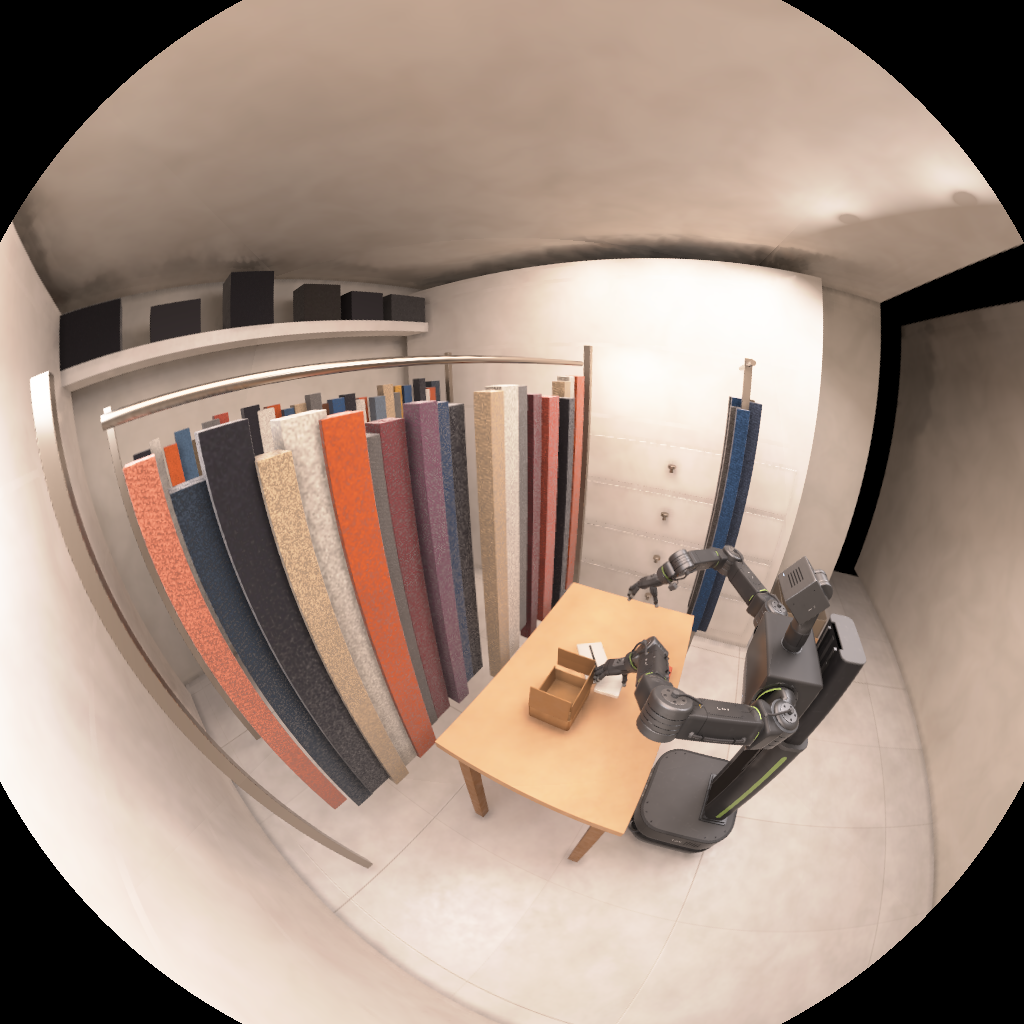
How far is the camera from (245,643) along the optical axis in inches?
19.83

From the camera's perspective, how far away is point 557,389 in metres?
1.441

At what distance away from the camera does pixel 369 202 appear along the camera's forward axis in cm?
101.0

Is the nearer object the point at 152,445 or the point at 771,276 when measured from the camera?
the point at 152,445

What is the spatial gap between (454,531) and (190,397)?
0.781m

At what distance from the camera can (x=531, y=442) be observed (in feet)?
4.114

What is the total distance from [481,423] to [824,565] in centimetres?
281.5

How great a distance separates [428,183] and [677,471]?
2.003m

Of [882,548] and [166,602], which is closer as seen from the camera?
[166,602]

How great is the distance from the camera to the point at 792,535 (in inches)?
81.05

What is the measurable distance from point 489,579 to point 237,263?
222.4cm

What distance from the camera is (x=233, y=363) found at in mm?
1621

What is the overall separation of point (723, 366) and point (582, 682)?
1.759 meters

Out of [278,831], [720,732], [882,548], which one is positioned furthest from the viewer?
[882,548]

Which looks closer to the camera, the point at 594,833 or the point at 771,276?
the point at 594,833

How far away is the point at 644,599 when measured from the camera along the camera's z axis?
2370mm

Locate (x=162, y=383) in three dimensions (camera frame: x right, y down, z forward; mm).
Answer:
(-2093, -770, 1228)

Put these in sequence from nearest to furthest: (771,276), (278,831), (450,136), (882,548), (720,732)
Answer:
(720,732), (450,136), (278,831), (771,276), (882,548)

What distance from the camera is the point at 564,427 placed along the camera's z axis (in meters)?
1.411

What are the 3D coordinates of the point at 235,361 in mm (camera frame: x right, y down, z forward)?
(-1812, -986, 1629)

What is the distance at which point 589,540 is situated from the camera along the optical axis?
245.6cm

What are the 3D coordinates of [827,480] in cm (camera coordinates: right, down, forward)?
(227.9, -22.8, 178.5)

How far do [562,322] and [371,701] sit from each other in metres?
2.214
